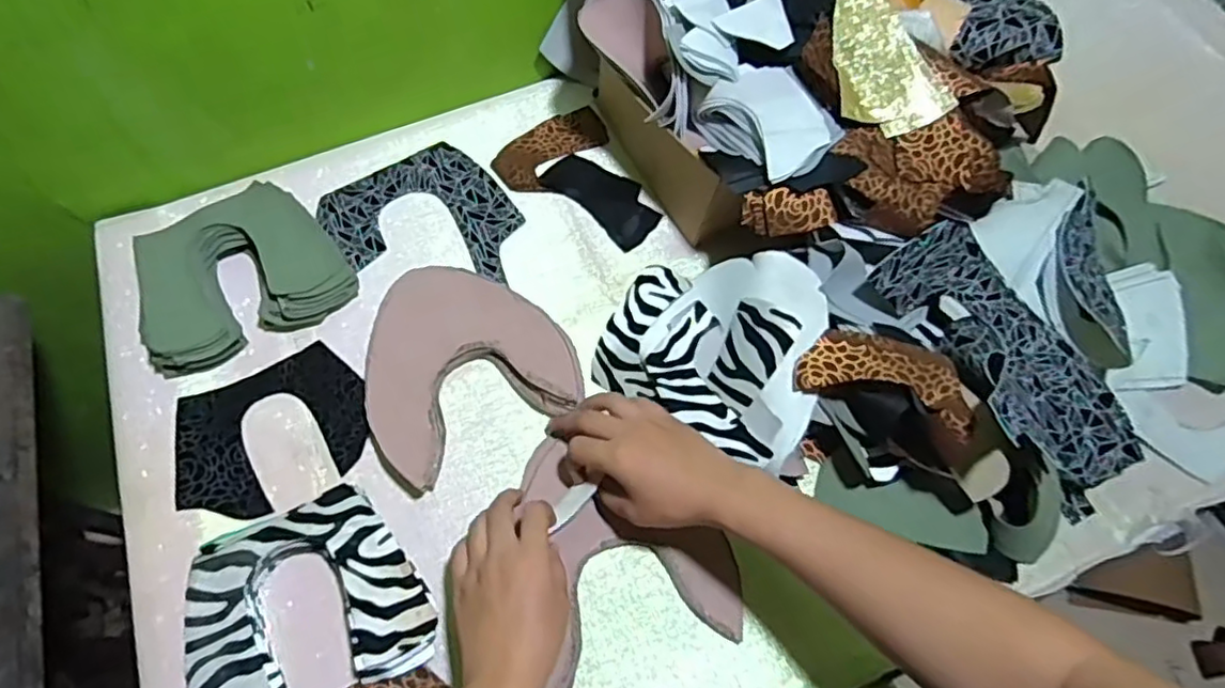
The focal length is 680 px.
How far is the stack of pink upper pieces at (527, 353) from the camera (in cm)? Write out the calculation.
Endpoints: (377, 450), (571, 340)
Physical size ~ 19.0 cm
Apparent size = sqrt((571 - 377)**2 + (450 - 340)**2) = 223 px
Distance = focal length * physical size / apparent size = 680 * 19.0 / 223 = 57.9 cm
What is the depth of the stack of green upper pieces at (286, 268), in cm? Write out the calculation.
Endpoints: (141, 342), (340, 249)
Physical size ~ 19.4 cm
Apparent size = sqrt((340 - 141)**2 + (342 - 249)**2) = 220 px
Distance = focal length * physical size / apparent size = 680 * 19.4 / 220 = 60.0 cm
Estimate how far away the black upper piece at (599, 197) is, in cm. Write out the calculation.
Endpoints: (558, 160), (650, 233)
Physical size ~ 11.6 cm
Apparent size = sqrt((650 - 558)**2 + (233 - 160)**2) = 117 px
Distance = focal length * physical size / apparent size = 680 * 11.6 / 117 = 67.4 cm
